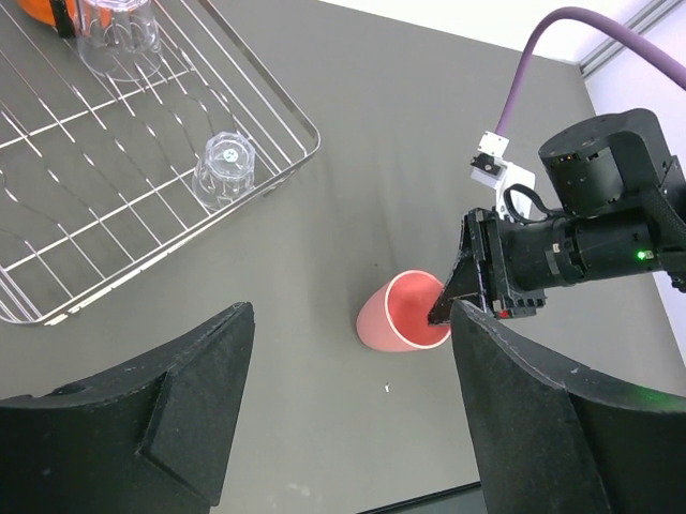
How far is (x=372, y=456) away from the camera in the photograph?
450mm

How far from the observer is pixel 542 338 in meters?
0.593

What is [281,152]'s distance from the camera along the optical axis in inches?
20.76

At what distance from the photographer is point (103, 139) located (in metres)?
0.437

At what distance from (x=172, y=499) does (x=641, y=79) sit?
3.373ft

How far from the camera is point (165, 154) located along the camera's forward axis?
459mm

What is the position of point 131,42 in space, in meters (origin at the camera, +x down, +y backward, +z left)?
(-0.220, -0.422, 0.221)

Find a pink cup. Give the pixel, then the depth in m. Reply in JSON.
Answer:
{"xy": [402, 313], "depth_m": 0.461}

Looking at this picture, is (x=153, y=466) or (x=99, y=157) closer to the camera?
(x=153, y=466)

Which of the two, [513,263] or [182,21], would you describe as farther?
[182,21]

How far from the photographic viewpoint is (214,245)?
0.459m

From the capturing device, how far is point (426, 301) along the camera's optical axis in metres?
0.449

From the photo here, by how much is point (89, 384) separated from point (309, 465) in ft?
1.291

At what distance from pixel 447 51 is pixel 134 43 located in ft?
1.668

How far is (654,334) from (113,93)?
85.7cm

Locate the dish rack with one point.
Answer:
(311, 139)

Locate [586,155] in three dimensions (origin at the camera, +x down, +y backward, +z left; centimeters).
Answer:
(-6.6, -26.9, -15.5)

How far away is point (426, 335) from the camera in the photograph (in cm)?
43.1

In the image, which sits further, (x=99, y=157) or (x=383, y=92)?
(x=383, y=92)
